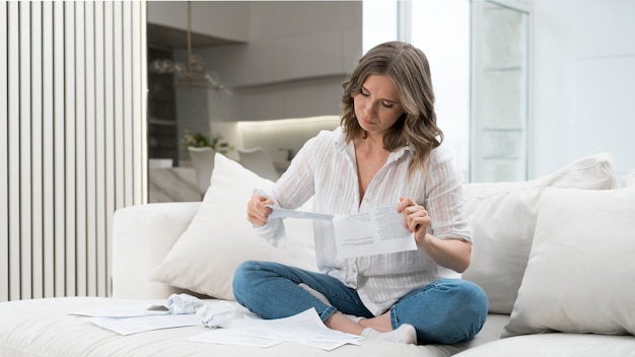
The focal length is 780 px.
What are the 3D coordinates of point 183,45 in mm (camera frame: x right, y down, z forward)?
(-667, -662, 3875)

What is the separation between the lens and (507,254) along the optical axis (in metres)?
2.09

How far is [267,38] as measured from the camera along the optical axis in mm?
4234

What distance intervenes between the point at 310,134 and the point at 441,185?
2384 mm

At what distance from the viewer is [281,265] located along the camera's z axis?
200 centimetres

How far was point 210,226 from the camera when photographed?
7.55ft

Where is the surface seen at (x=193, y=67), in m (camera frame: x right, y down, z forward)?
(-0.62, -0.56, 3.91)

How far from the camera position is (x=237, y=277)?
199cm

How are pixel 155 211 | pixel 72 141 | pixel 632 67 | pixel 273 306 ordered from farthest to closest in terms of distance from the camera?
pixel 632 67
pixel 72 141
pixel 155 211
pixel 273 306

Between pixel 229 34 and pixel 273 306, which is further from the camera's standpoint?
pixel 229 34

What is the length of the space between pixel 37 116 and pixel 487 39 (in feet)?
11.4

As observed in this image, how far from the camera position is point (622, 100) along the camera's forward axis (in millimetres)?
5457

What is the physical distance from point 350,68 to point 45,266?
1.90 metres

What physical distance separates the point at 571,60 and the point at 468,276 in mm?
3959

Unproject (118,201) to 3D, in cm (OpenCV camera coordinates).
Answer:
(-92, 11, 360)

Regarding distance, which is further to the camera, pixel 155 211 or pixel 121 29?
pixel 121 29

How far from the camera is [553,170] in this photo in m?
5.82

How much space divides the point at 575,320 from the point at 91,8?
261cm

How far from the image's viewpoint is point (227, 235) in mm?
2277

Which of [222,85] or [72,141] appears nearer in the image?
[72,141]

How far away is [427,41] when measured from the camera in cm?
498

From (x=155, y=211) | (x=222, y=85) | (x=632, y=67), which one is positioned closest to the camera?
(x=155, y=211)

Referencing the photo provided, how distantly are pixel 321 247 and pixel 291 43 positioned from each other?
7.89ft
